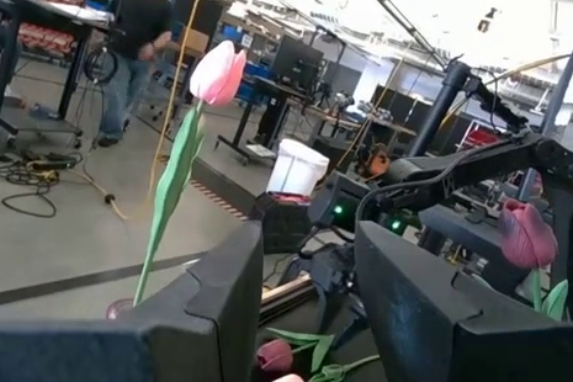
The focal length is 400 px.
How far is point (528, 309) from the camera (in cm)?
6.1
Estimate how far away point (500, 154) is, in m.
0.521
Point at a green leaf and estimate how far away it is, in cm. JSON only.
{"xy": [187, 143], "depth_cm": 26.0}
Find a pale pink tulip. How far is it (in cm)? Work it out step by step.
Position in the image: (215, 81)
Edge pixels: (200, 63), (240, 83)
Size in pixels = sqrt((240 - 200)^2 + (83 - 63)^2) = 45 px
Real size ≈ 3.2 cm
Distance from the camera = focal length * real size / size in pixels = 400 * 3.2 / 45 = 28.4 cm
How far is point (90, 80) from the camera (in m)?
3.385
